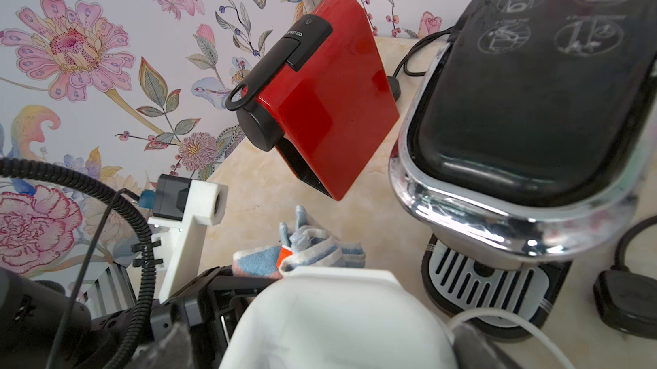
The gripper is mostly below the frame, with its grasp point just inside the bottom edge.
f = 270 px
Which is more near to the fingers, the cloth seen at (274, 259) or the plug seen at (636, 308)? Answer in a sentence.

The cloth is the nearer one.

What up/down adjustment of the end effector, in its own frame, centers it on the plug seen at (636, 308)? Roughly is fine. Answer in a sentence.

The up/down offset of the plug seen at (636, 308) from the tool axis, in the tool frame, is 84 mm down.

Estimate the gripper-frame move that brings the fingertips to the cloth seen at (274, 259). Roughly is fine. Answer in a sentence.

Go 36 mm left, 46 mm down and 95 mm forward.

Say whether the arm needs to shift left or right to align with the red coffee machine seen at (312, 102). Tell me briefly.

left

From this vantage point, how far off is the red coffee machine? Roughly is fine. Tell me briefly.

332 mm.

